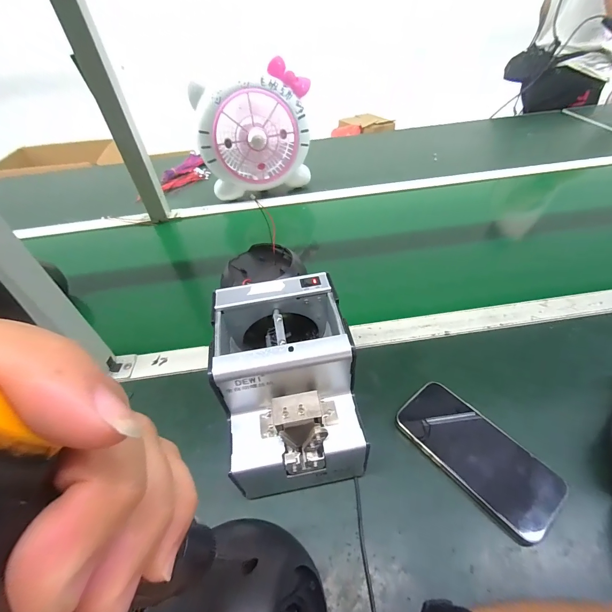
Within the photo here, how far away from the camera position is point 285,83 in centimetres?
69.0

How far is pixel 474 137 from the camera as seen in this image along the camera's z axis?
3.848ft

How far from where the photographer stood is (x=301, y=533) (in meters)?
0.311

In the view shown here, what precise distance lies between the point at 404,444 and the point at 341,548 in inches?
4.72

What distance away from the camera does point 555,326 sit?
46.8 centimetres

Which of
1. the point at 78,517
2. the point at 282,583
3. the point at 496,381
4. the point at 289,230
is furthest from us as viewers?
the point at 289,230

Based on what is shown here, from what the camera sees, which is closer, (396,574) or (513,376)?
(396,574)

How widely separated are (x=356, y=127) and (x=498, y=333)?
1735 millimetres

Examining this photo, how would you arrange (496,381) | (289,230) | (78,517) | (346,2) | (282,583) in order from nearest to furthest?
(78,517) < (282,583) < (496,381) < (289,230) < (346,2)

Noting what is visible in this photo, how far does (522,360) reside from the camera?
43.8 cm

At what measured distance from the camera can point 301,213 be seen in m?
0.879

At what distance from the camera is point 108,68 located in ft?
1.868

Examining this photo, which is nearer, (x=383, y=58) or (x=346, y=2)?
(x=346, y=2)

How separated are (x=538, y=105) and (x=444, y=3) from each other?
101.2 cm

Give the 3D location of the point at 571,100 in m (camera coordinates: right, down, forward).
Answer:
(0.944, -0.729, 1.144)

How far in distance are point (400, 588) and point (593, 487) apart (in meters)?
0.219

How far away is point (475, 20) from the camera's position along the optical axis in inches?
66.75

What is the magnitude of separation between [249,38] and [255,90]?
147.9cm

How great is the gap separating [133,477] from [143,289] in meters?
0.698

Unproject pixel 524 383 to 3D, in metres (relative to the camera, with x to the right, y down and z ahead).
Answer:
(0.281, 0.100, 0.414)

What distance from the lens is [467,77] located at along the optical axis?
6.130ft

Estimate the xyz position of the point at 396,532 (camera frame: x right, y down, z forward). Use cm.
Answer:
(8.6, 21.5, 30.6)

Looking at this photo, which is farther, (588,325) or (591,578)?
(588,325)
